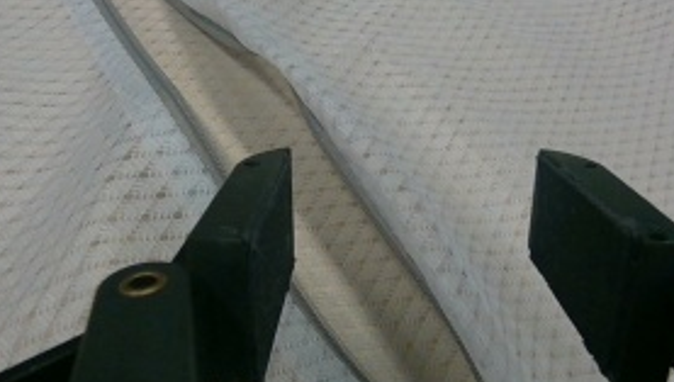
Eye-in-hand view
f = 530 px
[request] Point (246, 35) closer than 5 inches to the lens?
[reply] No
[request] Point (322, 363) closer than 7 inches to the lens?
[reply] Yes
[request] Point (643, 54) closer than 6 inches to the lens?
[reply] No
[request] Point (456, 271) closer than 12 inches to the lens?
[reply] Yes
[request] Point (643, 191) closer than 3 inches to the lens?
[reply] No
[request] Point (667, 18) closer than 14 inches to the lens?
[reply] Yes
